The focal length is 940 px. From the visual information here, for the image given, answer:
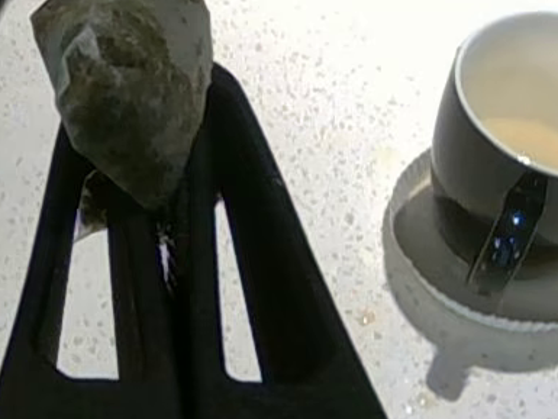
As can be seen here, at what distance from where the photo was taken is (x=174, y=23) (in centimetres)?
9.9

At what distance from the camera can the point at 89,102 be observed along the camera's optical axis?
0.092 meters

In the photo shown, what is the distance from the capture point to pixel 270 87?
19.83 inches

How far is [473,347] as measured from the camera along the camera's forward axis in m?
0.429

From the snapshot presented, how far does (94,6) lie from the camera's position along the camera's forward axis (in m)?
0.094

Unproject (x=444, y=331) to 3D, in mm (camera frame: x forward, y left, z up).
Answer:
(431, -67, -51)

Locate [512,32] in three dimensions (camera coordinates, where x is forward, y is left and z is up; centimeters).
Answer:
(41.0, -9.4, 7.4)

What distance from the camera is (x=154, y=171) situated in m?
0.101

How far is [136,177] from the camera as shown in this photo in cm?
10.1

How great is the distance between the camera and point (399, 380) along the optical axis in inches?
16.40

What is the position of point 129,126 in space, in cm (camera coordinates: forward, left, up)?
(9.5, 1.5, 0.9)

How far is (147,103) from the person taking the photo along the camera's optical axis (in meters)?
0.095
